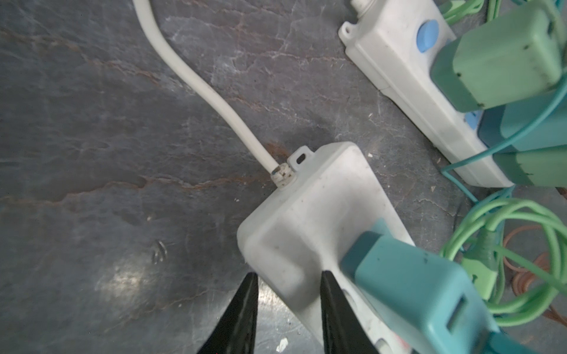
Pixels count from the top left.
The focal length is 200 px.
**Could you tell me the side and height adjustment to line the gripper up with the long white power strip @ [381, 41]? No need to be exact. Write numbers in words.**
right by fifty-seven millimetres / up by ninety-nine millimetres

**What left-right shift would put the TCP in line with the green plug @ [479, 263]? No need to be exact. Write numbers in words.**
right by one hundred seven millimetres

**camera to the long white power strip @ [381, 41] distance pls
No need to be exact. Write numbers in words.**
one hundred eighteen millimetres

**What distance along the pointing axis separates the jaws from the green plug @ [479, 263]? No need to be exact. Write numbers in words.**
thirteen millimetres

